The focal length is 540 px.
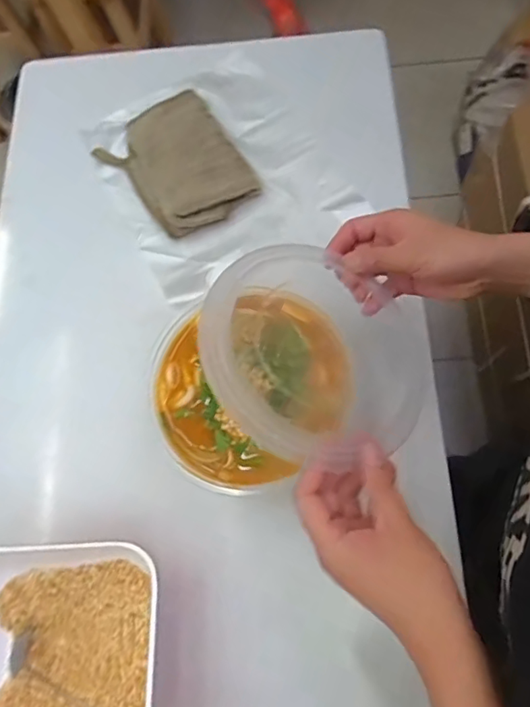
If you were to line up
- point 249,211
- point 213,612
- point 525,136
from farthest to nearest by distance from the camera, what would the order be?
point 525,136, point 249,211, point 213,612

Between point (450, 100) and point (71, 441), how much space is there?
174.8 centimetres

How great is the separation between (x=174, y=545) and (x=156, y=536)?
0.060 ft

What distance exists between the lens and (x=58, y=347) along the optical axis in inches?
23.36

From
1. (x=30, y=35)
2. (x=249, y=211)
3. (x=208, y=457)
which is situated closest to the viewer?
(x=208, y=457)

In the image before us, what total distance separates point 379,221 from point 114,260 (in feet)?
1.033

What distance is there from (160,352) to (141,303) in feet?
0.466

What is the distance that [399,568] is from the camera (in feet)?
0.999

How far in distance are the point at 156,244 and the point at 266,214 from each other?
12.2 centimetres

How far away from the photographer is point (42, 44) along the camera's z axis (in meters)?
1.756

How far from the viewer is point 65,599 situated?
1.570 feet

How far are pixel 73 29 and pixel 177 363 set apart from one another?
1.394m

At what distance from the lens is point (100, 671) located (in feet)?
1.482

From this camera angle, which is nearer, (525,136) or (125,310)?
(125,310)

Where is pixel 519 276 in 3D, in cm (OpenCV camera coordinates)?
(19.3, -5.9, 39.0)

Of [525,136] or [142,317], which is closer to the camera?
[142,317]

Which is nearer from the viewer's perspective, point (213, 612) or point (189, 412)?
point (189, 412)

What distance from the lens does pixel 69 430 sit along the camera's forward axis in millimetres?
564

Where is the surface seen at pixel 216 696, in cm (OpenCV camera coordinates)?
(-3.9, 28.5, 47.4)

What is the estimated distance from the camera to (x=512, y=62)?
123.7 cm

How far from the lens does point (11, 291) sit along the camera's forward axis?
61.8cm

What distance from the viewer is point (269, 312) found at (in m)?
0.454

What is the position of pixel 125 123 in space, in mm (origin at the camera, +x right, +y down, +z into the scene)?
(-162, -270, 629)
